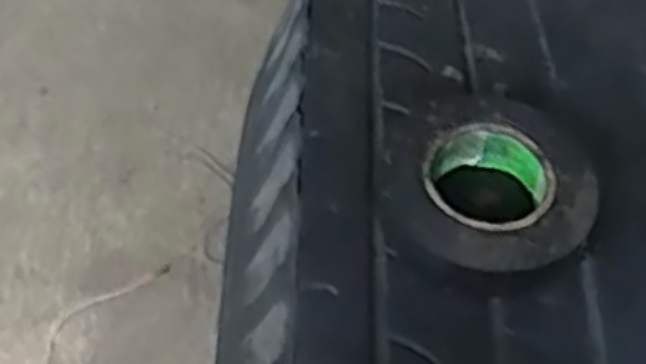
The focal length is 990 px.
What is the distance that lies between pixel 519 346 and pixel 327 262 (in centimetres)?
6.0

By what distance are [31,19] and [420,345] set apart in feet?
7.037

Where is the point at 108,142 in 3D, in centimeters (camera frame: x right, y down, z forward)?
(-45.7, -8.4, 210.9)

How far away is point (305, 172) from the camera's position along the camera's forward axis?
1.035 ft

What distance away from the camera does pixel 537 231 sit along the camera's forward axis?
27.6cm

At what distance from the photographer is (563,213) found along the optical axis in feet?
0.918

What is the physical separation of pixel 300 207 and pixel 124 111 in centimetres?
196.4

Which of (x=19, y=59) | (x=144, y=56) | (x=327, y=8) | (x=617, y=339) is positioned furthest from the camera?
(x=144, y=56)

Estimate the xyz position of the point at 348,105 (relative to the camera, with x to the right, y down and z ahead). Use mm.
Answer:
(8, -26, 332)

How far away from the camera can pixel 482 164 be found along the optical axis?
30.9 cm

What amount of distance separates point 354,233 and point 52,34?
207.0 cm

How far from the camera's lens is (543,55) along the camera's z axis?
350 millimetres

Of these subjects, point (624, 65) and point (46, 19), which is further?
point (46, 19)

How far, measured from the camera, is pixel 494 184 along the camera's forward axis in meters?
0.305

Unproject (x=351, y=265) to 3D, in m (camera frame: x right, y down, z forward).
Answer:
(0.008, 0.025, 0.291)

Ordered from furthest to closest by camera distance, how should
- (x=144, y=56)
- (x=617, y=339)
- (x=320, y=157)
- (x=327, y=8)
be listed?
1. (x=144, y=56)
2. (x=327, y=8)
3. (x=320, y=157)
4. (x=617, y=339)

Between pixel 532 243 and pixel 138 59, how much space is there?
2180 mm

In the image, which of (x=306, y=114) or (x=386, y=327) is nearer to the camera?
(x=386, y=327)

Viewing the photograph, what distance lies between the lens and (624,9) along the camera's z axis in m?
0.379

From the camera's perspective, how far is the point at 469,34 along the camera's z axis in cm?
36.1

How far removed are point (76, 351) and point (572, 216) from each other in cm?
149.7

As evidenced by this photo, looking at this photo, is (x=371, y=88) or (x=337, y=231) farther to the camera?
(x=371, y=88)

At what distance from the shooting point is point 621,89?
1.103ft
